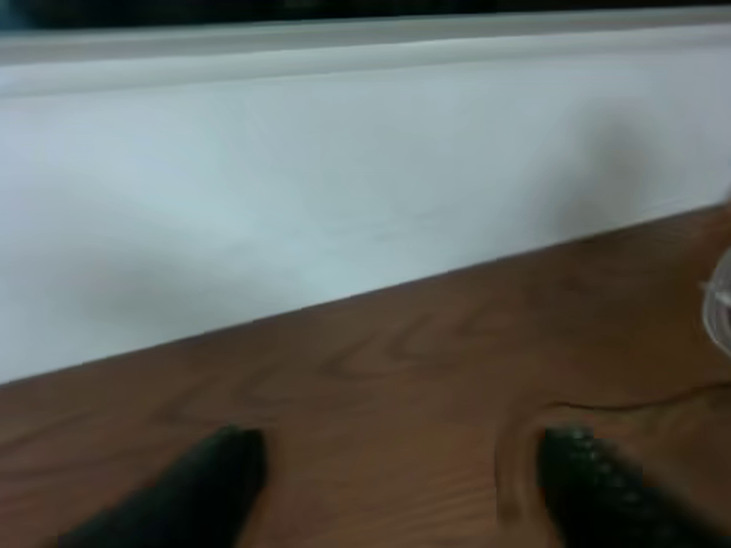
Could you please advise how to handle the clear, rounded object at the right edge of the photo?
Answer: Gently, with a light grip
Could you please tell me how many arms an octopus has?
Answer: An octopus has eight arms.
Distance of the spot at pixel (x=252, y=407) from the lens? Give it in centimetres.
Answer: 61.8 cm.
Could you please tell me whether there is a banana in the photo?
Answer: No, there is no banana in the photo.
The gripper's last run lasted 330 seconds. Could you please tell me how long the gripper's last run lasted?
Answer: The gripper's last run lasted 330 seconds.
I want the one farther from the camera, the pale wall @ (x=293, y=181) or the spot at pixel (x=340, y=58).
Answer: The pale wall @ (x=293, y=181).
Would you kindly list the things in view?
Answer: Brown wood-grain surface, white panel, dark gripper fingers, thin dark cord-like line, clear rounded object
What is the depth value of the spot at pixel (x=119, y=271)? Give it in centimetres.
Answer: 54.9 cm.
